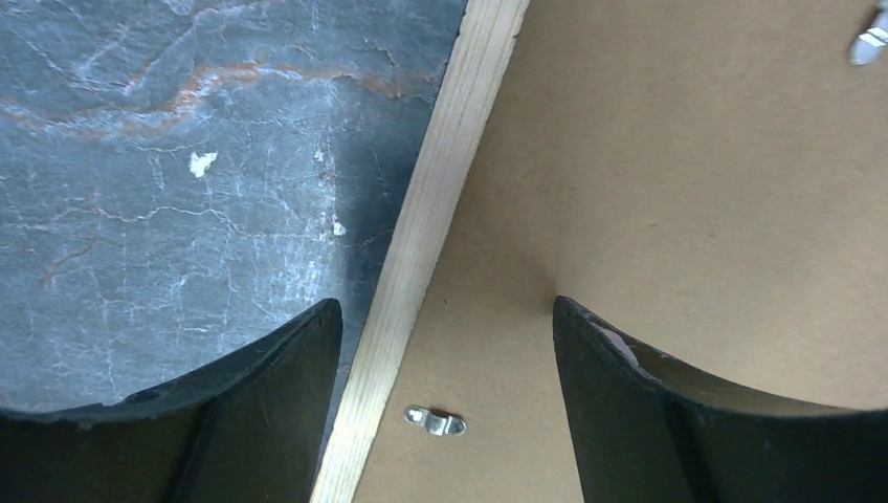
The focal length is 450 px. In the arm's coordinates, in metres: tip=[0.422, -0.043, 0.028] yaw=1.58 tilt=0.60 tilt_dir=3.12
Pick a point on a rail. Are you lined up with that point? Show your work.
Rail: at (419, 241)
Spot straight below the gripper: (444, 299)
Error right in the image ≈ -0.008 m
Error up in the image ≈ 0.021 m
Image right, in the arm's axes = (cos(yaw), sin(yaw)) = (cos(1.58), sin(1.58)) = (-0.009, 1.000)
Image up, in the arm's axes = (-sin(yaw), cos(yaw)) = (-1.000, -0.009)
Move = error right × image right + error up × image up = -0.008 × (-0.009, 1.000) + 0.021 × (-1.000, -0.009) = (-0.021, -0.008) m
New position = tip + move = (0.422, -0.043) + (-0.021, -0.008) = (0.401, -0.051) m
Length of the move = √((-0.021)² + (-0.008)²) = 0.022 m
Lined up (within 0.02 m)? 0.022 ≥ 0.02, so no
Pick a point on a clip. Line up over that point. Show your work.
Clip: at (436, 421)
Spot straight below the gripper: (444, 299)
Error right in the image ≈ -0.003 m
Error up in the image ≈ -0.052 m
Image right, in the arm's axes = (cos(yaw), sin(yaw)) = (cos(1.58), sin(1.58)) = (-0.009, 1.000)
Image up, in the arm's axes = (-sin(yaw), cos(yaw)) = (-1.000, -0.009)
Move = error right × image right + error up × image up = -0.003 × (-0.009, 1.000) + (-0.052) × (-1.000, -0.009) = (0.052, -0.003) m
New position = tip + move = (0.422, -0.043) + (0.052, -0.003) = (0.474, -0.046) m
Length of the move = √(0.052² + (-0.003)²) = 0.052 m
Already lined up (within 0.02 m)? 0.052 ≥ 0.02, so no
